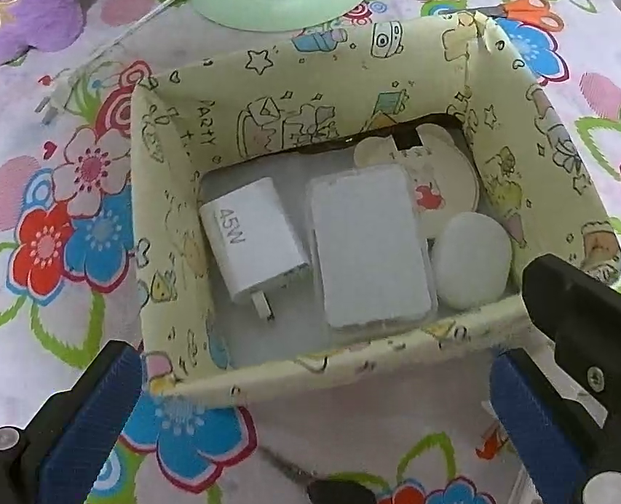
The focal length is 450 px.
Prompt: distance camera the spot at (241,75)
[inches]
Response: Somewhere near 8.1 inches.

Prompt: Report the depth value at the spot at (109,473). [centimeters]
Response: About 22.5 centimeters from the camera.

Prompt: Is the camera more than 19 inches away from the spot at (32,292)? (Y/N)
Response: N

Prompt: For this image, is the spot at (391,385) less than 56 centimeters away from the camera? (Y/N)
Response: Y

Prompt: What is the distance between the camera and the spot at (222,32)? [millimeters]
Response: I'd estimate 339 millimeters.

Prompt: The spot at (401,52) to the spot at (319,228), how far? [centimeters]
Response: Straight line: 10.3 centimeters.

